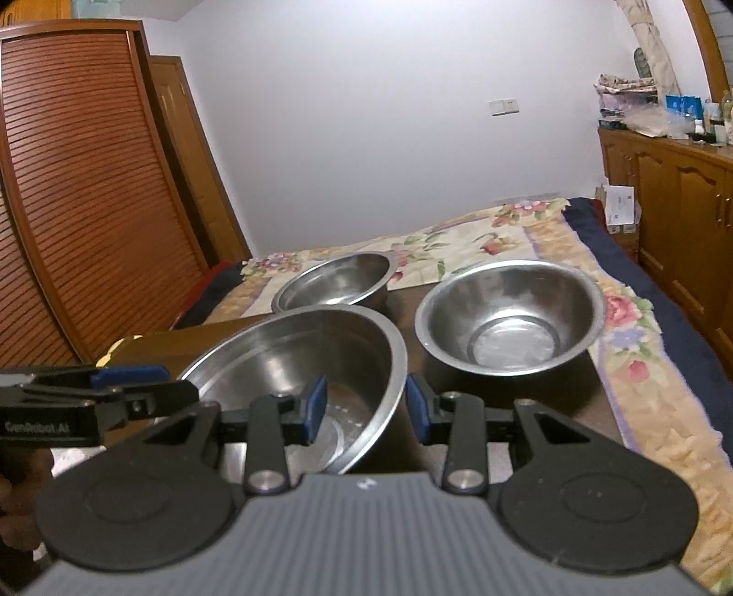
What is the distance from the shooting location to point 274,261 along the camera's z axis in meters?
1.49

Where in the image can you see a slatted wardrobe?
(83, 206)

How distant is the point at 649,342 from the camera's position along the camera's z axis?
1.547 ft

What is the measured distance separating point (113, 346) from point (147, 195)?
0.71 meters

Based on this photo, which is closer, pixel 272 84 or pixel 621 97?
pixel 621 97

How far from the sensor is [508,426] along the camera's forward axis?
83 millimetres

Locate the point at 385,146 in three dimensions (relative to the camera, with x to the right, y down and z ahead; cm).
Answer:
(10.3, -94.7, 191.8)

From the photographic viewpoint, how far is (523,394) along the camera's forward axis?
190mm

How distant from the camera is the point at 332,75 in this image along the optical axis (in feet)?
5.69

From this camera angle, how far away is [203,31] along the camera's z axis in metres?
1.64

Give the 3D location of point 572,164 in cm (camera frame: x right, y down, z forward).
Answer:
(126.9, -84.7, 169.9)

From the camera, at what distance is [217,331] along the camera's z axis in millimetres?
418

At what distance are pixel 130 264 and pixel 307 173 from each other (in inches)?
54.96

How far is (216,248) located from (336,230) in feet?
3.33

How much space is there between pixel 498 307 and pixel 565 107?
6.685 ft

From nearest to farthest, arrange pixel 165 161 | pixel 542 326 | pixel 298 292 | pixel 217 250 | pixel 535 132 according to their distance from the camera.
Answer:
1. pixel 542 326
2. pixel 298 292
3. pixel 165 161
4. pixel 217 250
5. pixel 535 132

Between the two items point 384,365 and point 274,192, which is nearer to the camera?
point 384,365

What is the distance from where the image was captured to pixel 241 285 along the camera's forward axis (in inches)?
52.41
